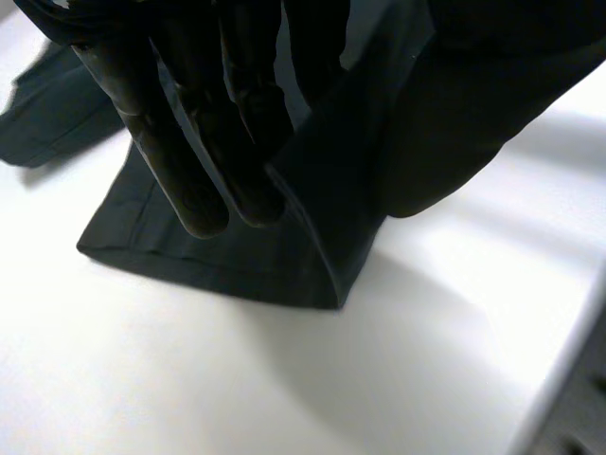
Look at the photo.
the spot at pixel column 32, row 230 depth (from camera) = 28.2 cm
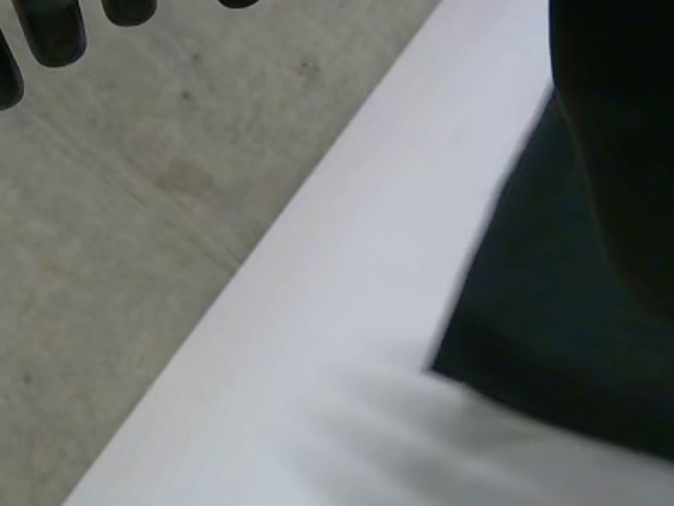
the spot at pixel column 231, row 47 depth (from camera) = 67.7 cm
